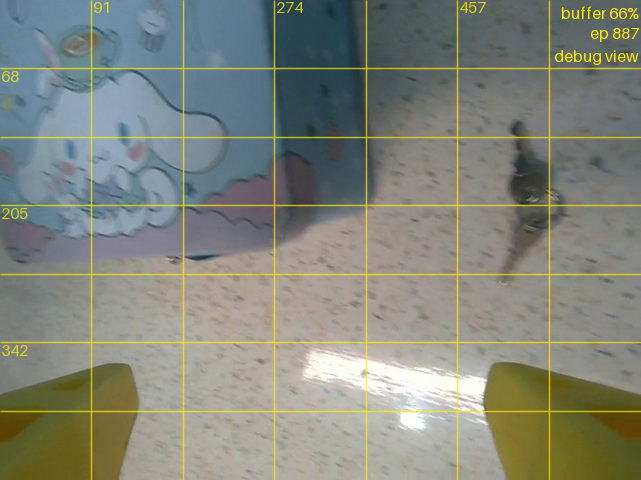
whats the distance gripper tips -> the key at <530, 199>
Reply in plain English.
Measured from the fingertips, the key at <530, 199> is 11.2 cm away.
